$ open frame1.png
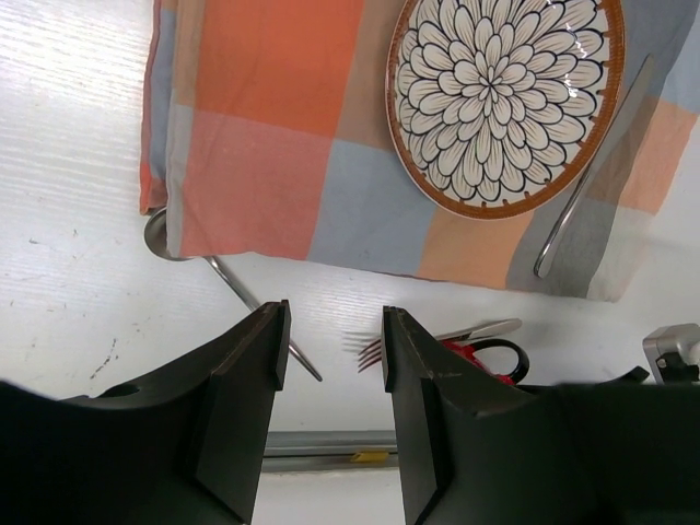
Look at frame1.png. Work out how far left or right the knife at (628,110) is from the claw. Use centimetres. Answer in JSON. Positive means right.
{"right_cm": 26.2}
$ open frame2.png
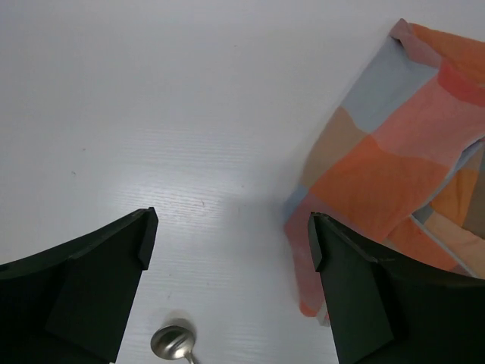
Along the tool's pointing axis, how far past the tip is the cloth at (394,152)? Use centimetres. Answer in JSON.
{"result_cm": 16.6}
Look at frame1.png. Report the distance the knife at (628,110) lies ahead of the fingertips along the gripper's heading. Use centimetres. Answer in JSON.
{"result_cm": 28.2}
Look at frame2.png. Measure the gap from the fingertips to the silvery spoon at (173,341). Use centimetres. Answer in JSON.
{"result_cm": 26.3}
